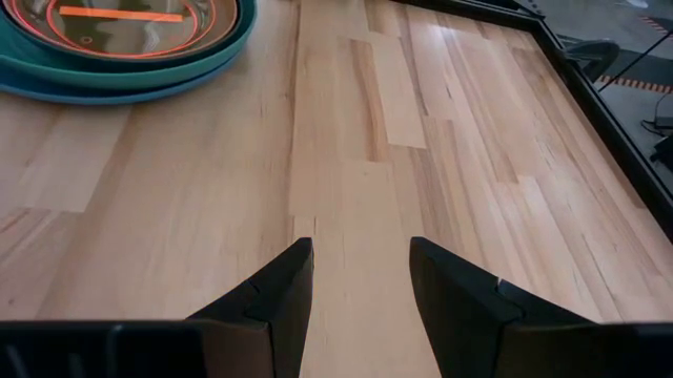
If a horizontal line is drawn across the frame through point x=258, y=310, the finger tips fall above it.
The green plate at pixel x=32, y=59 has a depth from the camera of 26.8 cm.
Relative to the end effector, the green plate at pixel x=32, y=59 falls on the left.
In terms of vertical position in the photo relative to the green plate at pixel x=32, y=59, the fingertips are further down.
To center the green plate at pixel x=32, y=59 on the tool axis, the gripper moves 25.0 cm left and 6.0 cm up.
